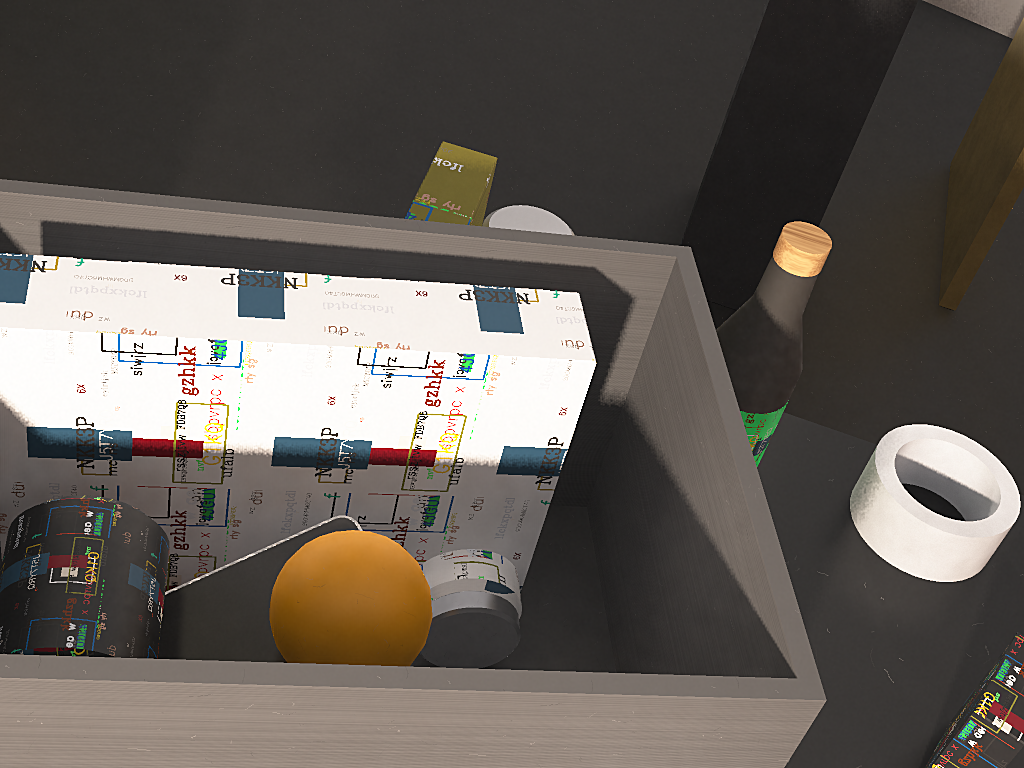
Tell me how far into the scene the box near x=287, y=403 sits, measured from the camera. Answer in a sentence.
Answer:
In camera coordinates, the box near x=287, y=403 has a depth of 27.4 inches.
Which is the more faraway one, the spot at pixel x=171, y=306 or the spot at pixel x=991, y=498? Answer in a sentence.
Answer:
As for the spot at pixel x=171, y=306 and the spot at pixel x=991, y=498, the farther away is the spot at pixel x=991, y=498.
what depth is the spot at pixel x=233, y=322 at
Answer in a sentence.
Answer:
Seen from the camera, the spot at pixel x=233, y=322 lies at a depth of 26.4 inches.
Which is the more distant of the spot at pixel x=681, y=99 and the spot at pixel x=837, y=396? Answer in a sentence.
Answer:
Of the spot at pixel x=681, y=99 and the spot at pixel x=837, y=396, the more distant from the viewpoint is the spot at pixel x=681, y=99.
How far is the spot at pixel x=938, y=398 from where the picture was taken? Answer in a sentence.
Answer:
The z-distance from the camera to the spot at pixel x=938, y=398 is 94.3 inches.
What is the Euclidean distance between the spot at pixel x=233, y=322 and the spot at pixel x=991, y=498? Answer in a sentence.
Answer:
The estimated distance from the spot at pixel x=991, y=498 to the spot at pixel x=233, y=322 is 22.3 inches.
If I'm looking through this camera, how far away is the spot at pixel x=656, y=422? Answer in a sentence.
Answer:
The spot at pixel x=656, y=422 is at a depth of 31.4 inches.
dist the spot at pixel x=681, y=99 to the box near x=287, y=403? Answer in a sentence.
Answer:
The straight-line distance between the spot at pixel x=681, y=99 and the box near x=287, y=403 is 93.7 inches.
